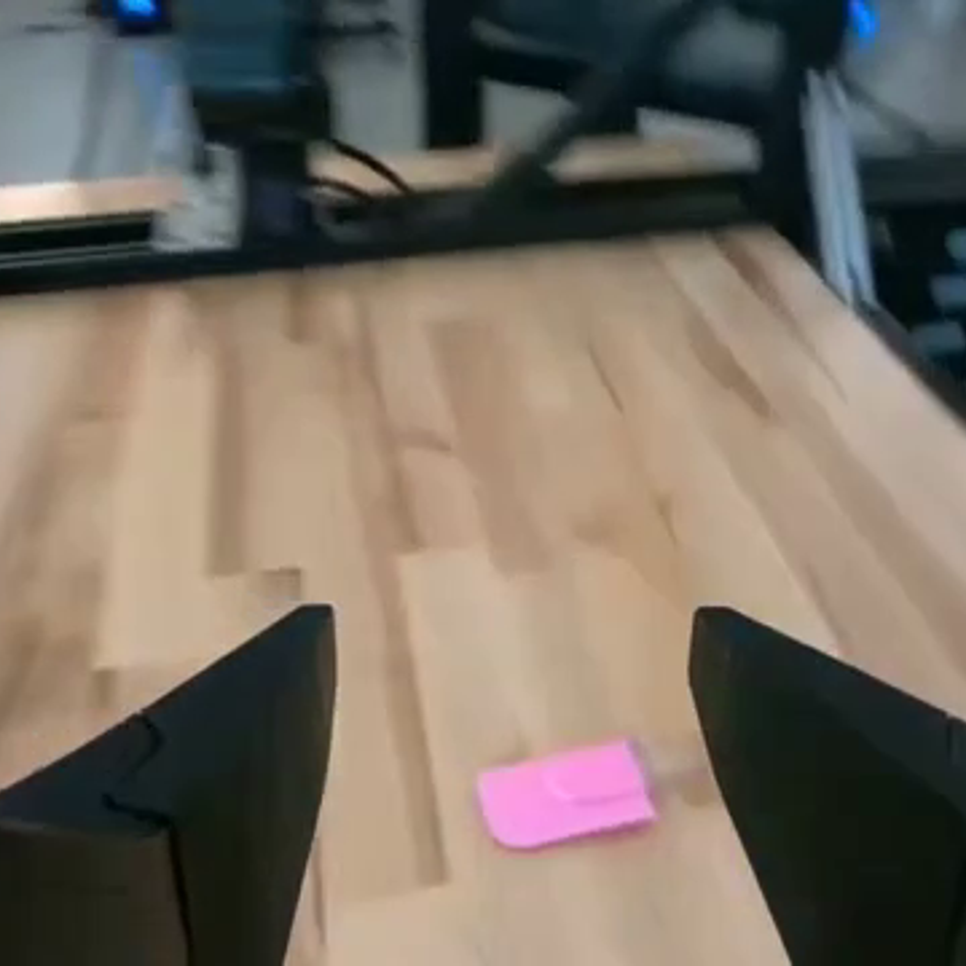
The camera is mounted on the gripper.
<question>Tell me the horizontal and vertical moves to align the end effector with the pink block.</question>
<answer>0.035 metres right; 0.154 metres down.</answer>
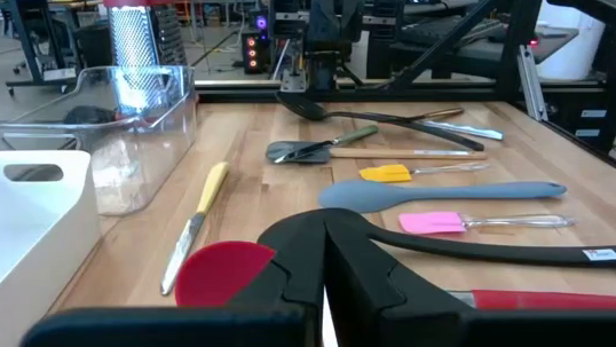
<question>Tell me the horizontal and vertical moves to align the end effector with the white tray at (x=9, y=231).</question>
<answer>0.243 metres left; 0.100 metres down.</answer>
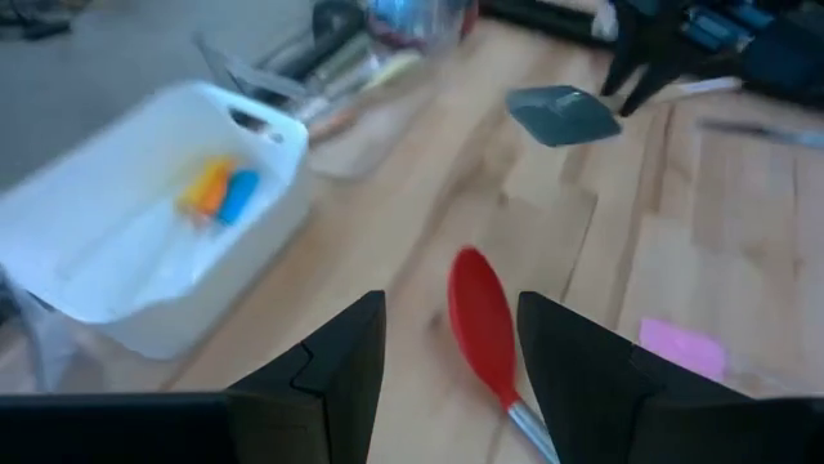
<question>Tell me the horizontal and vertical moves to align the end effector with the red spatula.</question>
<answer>0.033 metres right; 0.089 metres down.</answer>
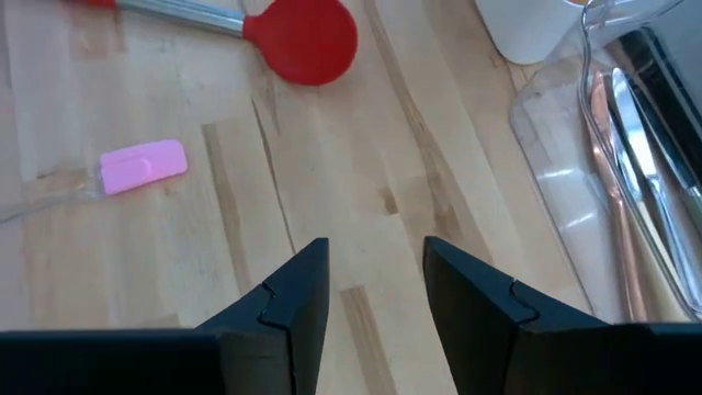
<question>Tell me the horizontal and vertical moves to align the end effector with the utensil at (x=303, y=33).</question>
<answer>0.047 metres left; 0.076 metres up.</answer>
